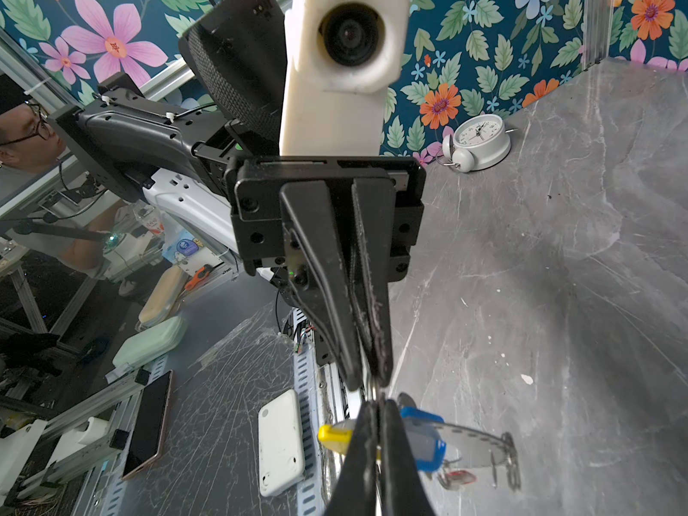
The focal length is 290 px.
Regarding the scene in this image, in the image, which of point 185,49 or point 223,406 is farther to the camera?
point 223,406

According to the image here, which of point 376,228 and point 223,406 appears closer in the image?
point 376,228

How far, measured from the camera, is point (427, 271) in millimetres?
489

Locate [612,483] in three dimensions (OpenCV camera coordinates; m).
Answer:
(0.244, 0.193, 0.242)

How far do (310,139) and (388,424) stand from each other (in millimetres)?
117

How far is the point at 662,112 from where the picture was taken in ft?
1.403

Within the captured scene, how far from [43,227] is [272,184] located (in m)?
0.995

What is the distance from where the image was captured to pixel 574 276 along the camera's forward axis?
35.7 centimetres

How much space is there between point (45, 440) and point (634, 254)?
117.8 centimetres

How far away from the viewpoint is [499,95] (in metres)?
0.668

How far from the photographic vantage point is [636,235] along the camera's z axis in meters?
0.343

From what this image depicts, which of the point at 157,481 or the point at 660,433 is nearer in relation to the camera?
the point at 660,433

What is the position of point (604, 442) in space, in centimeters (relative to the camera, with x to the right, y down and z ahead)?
(25.3, 16.9, 25.8)

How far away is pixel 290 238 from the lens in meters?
0.143

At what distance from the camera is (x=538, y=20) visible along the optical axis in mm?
580

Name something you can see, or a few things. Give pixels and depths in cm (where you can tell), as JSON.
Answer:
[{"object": "red-tagged key", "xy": [458, 477]}, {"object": "keyring", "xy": [471, 440]}, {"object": "yellow sleeve", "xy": [333, 434], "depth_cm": 8.2}, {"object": "blue-tagged key", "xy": [420, 435]}]

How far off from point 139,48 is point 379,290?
67.7cm

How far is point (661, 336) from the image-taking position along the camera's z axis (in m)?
0.275
